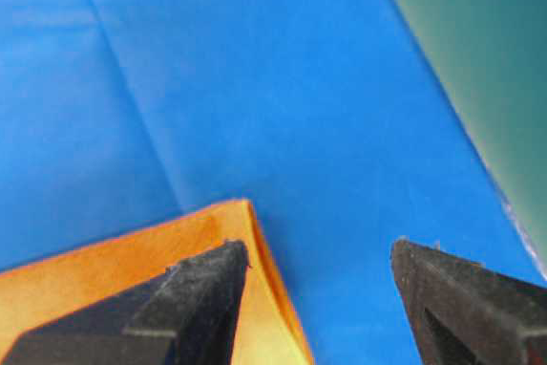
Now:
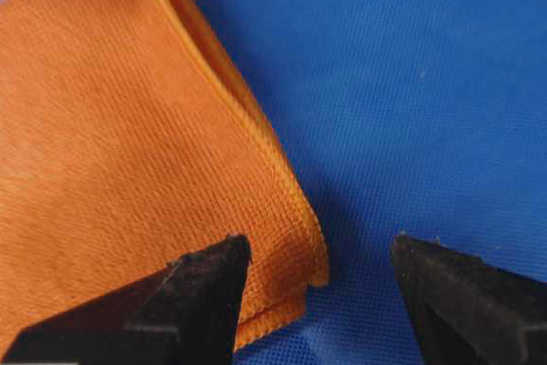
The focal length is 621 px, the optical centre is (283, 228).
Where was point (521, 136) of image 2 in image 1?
out of view
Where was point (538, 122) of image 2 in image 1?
out of view
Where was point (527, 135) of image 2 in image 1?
out of view
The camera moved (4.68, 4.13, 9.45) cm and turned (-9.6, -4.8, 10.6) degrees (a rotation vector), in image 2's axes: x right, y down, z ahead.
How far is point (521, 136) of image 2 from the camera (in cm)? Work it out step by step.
In image 1: out of view, so can't triangulate
Estimated depth ≈ 20.1 cm
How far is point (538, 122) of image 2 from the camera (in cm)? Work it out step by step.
In image 1: out of view, so can't triangulate
Estimated depth ≈ 20.2 cm
